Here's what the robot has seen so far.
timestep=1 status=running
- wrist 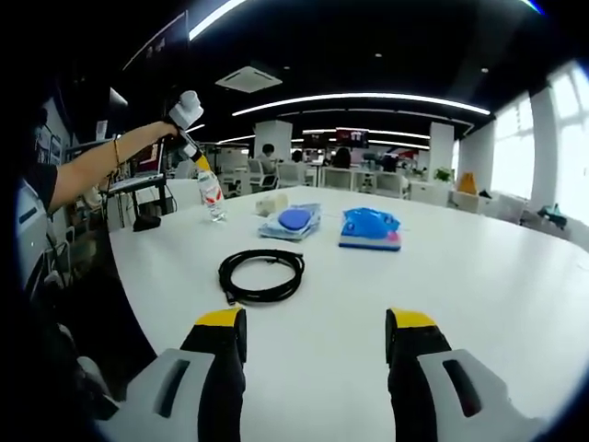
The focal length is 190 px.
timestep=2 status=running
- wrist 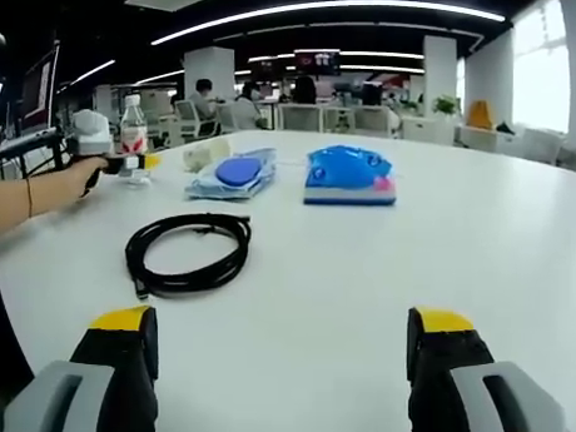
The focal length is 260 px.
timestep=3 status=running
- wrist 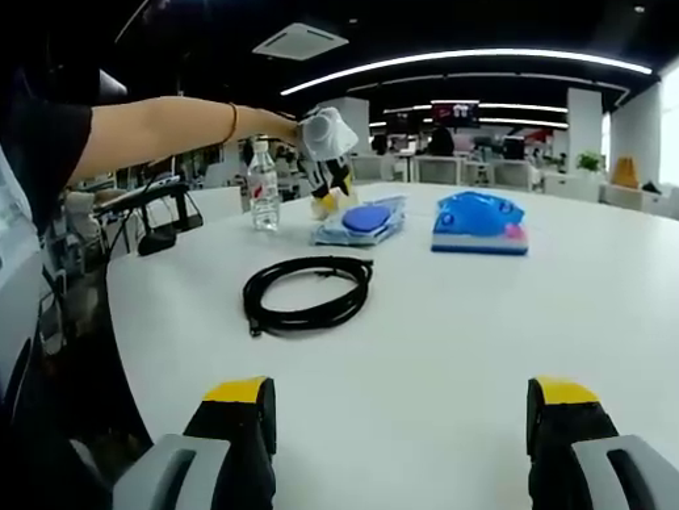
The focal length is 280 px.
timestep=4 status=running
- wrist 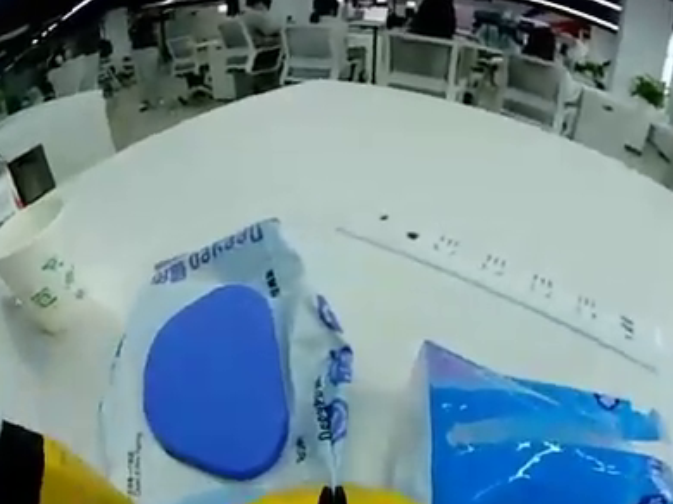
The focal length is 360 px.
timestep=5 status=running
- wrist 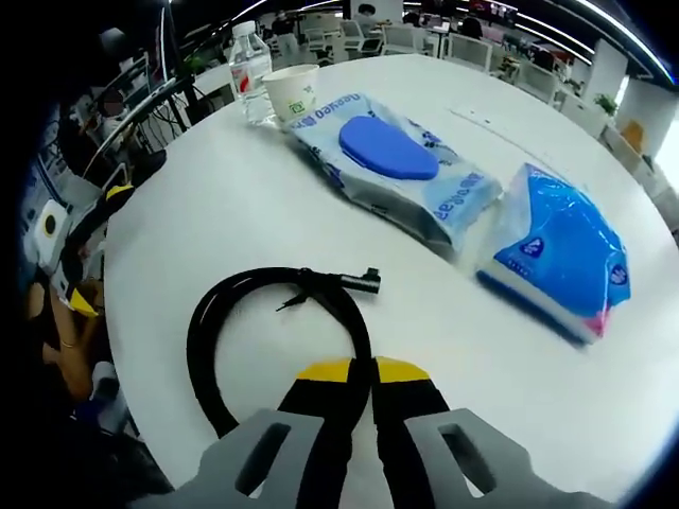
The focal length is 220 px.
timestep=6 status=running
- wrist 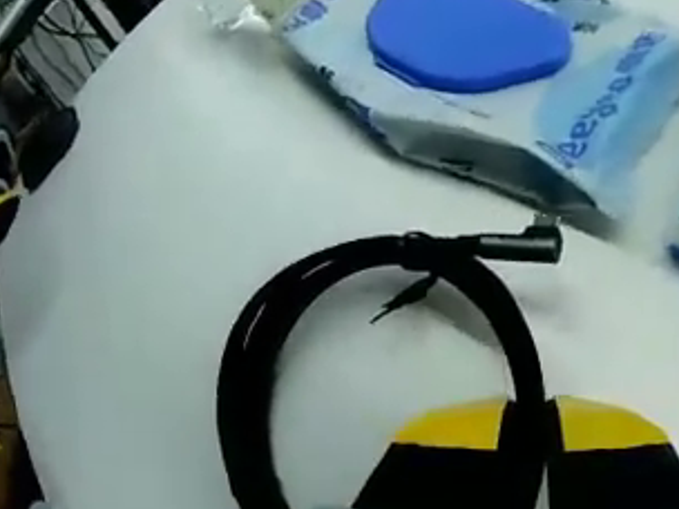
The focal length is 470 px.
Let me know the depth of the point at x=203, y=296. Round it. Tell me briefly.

Roughly 0.2 m.

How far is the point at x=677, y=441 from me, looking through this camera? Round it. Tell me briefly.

Somewhere near 0.1 m.

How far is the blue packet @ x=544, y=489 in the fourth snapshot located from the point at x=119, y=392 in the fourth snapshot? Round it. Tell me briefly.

0.2 m

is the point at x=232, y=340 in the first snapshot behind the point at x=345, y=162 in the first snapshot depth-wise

no

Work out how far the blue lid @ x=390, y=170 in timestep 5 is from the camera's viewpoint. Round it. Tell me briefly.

Approximately 0.2 m.

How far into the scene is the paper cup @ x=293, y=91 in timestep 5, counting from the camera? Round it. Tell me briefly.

Roughly 0.2 m.

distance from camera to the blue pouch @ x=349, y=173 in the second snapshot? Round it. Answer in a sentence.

The depth is 0.4 m.

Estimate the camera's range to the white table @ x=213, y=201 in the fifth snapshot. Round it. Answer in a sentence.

The depth is 0.2 m.

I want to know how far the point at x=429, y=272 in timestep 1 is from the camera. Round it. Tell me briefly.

0.3 m.

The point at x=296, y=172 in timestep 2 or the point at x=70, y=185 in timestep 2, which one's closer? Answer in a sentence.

The point at x=70, y=185 in timestep 2 is closer to the camera.

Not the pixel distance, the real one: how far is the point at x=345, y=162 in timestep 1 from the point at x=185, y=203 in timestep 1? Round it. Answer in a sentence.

It comes to 2.4 m.

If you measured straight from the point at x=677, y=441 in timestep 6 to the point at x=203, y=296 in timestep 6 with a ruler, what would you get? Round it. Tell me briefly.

Approximately 0.2 m.

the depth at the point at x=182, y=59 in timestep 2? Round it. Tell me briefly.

Maybe 4.9 m.

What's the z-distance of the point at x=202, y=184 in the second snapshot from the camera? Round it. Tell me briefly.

Depth: 0.4 m.

